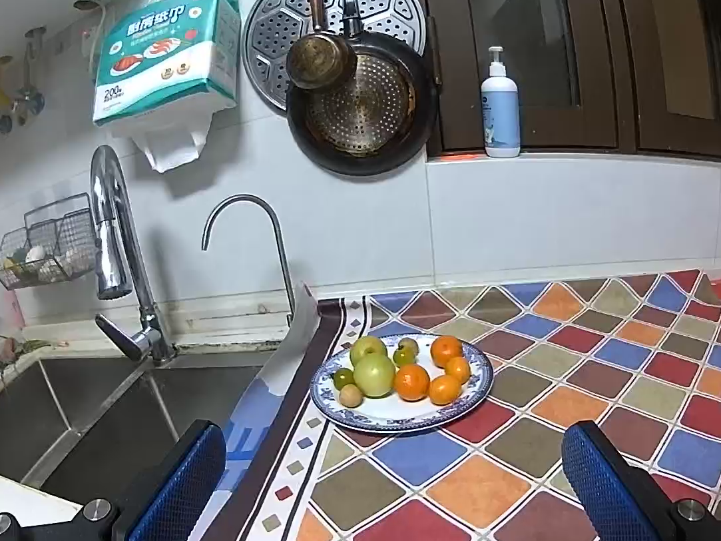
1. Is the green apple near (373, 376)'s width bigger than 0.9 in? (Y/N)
Y
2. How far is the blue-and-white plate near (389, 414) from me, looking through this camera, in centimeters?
43.3 cm
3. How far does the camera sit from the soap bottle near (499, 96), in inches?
22.3 in
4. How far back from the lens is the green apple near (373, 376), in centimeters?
45.1 cm
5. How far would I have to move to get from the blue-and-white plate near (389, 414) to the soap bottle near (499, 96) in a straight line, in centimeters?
49.6 cm
